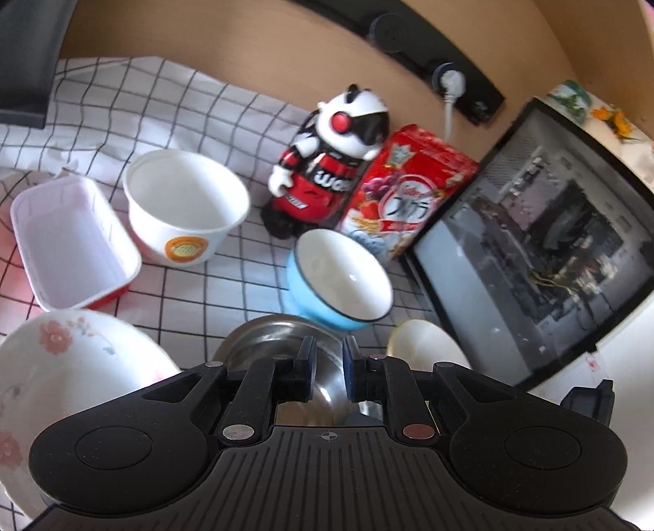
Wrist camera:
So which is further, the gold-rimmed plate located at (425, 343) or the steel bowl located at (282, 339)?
gold-rimmed plate

